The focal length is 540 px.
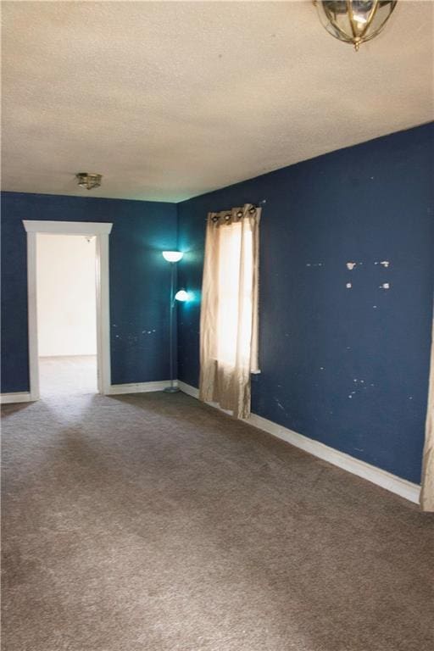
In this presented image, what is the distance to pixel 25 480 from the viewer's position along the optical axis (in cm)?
374

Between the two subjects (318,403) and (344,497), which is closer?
(344,497)

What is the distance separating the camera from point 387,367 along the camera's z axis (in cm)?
353

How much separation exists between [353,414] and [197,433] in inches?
62.0

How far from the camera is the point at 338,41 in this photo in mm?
2082

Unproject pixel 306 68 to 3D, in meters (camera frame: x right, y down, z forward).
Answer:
(0.39, -1.12, 2.35)

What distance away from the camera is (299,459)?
415 cm

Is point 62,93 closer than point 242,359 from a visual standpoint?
Yes

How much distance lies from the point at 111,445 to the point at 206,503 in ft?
4.68

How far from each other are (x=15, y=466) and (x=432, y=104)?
143 inches

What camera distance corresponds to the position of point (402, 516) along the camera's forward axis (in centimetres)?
315

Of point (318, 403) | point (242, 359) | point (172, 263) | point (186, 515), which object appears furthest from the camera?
point (172, 263)

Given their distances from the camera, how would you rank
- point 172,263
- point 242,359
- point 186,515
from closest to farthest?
1. point 186,515
2. point 242,359
3. point 172,263

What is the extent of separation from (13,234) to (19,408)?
74.8 inches

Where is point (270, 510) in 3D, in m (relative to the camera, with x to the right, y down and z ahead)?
(0.33, 1.12, 3.25)

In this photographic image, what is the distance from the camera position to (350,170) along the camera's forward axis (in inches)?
150

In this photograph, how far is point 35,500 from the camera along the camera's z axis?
3.40 meters

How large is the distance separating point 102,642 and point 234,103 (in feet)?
8.40

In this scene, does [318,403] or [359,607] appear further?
[318,403]

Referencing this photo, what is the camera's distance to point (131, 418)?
538 centimetres

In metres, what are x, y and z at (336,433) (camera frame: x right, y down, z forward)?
(0.90, 0.81, 4.02)

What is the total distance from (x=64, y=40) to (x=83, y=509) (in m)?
2.53

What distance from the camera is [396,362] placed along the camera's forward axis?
11.4 ft
